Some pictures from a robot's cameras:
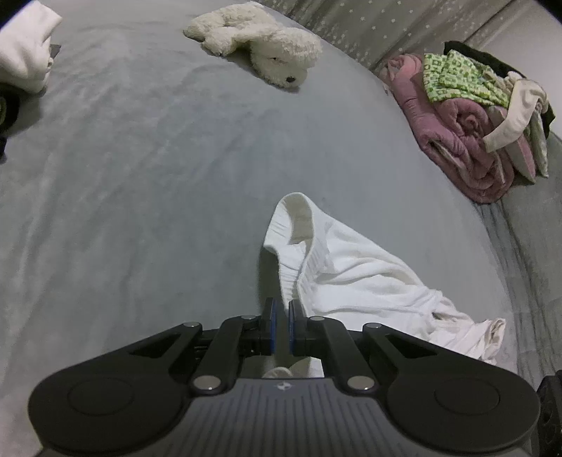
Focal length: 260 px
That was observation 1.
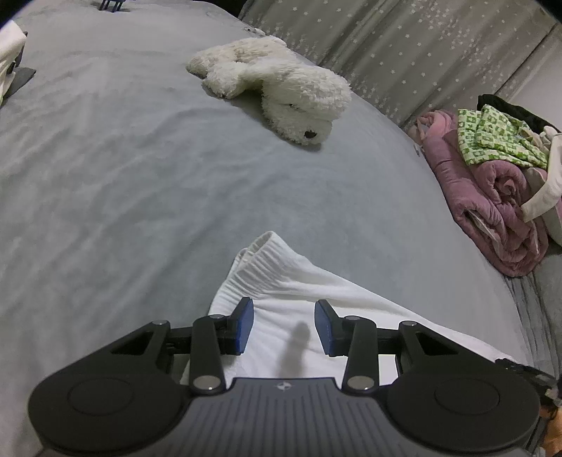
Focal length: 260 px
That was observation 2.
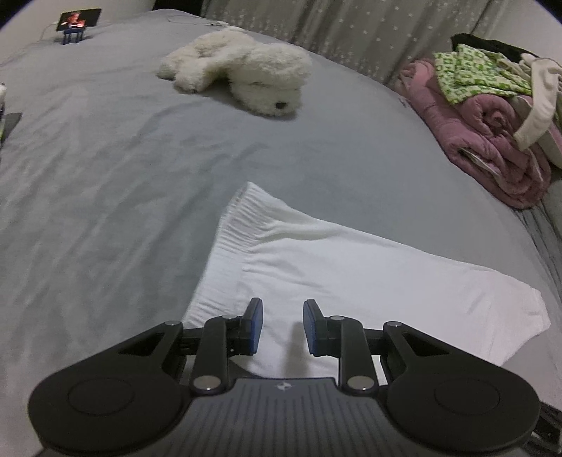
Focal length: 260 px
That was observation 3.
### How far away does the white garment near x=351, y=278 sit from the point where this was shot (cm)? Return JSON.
{"result_cm": 22.2}

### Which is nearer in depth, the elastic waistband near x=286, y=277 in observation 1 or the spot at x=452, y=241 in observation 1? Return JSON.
{"result": "elastic waistband near x=286, y=277 in observation 1"}

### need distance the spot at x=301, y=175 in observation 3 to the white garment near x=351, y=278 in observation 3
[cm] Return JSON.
{"result_cm": 14.1}

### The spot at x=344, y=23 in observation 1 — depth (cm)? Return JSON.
{"result_cm": 160.2}

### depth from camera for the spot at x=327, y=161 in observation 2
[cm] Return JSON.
{"result_cm": 38.7}

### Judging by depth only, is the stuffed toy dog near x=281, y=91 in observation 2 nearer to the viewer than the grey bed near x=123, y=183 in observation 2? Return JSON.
{"result": false}

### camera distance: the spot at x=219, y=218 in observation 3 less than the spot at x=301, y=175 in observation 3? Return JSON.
{"result": true}

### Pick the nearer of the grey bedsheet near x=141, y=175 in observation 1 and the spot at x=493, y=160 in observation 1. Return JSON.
{"result": "grey bedsheet near x=141, y=175 in observation 1"}

